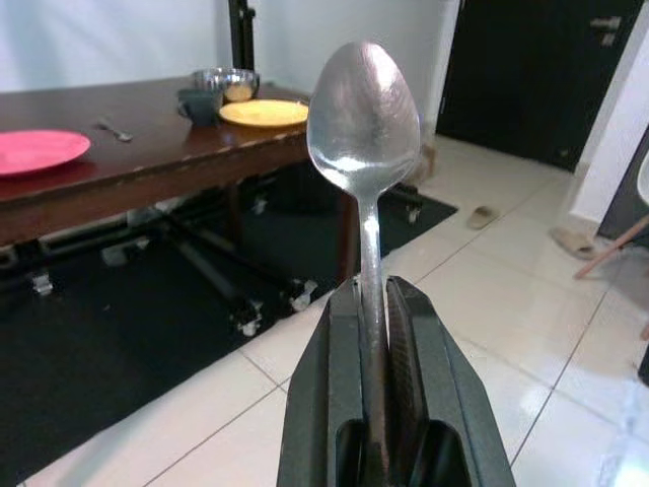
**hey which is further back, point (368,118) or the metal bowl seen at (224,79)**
the metal bowl seen at (224,79)

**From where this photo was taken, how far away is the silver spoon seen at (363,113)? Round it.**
0.13 m

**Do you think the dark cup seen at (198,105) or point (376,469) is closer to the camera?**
point (376,469)

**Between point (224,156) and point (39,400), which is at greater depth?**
point (39,400)

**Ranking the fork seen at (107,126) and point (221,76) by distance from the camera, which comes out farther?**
point (221,76)

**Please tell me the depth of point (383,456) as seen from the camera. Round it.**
0.07 m

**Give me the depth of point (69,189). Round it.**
0.54 m

